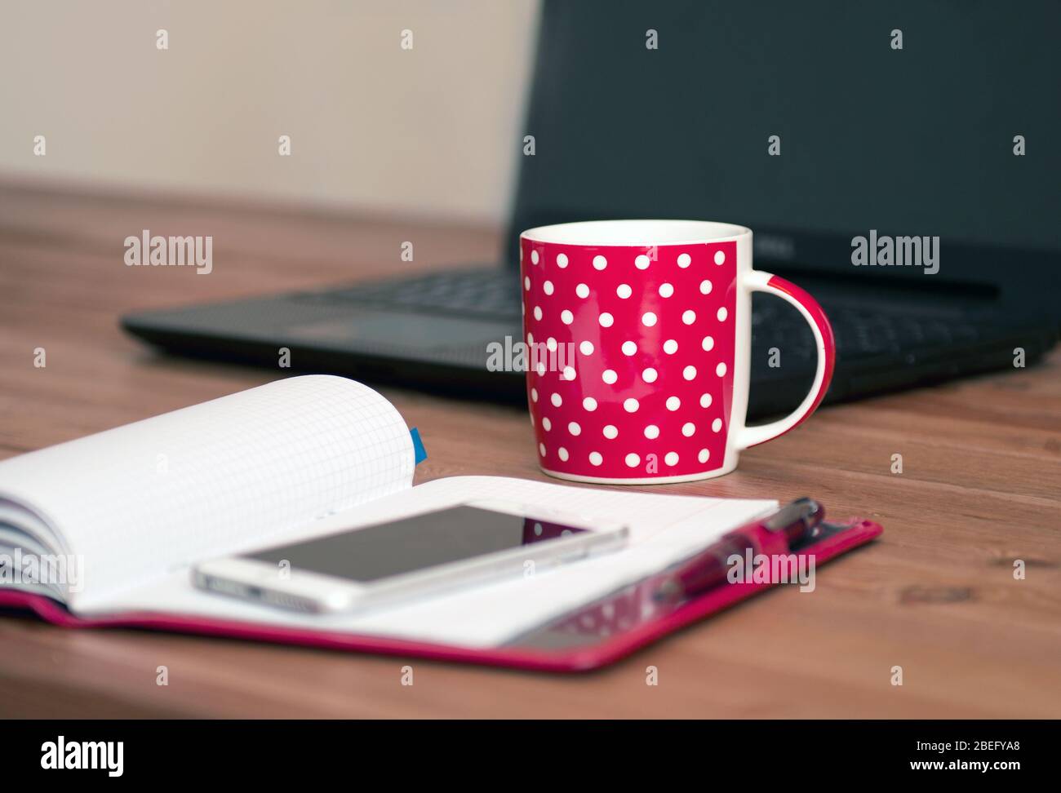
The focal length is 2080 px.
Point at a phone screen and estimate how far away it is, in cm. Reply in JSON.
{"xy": [414, 544], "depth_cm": 59.4}
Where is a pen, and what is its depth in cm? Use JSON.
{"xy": [739, 542], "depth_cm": 60.4}
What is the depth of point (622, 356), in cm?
72.1
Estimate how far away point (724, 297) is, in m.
0.729
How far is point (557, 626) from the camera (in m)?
0.557
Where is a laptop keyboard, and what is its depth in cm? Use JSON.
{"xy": [765, 317], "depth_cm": 92.3}
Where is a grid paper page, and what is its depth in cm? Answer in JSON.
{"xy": [498, 598], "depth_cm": 57.0}
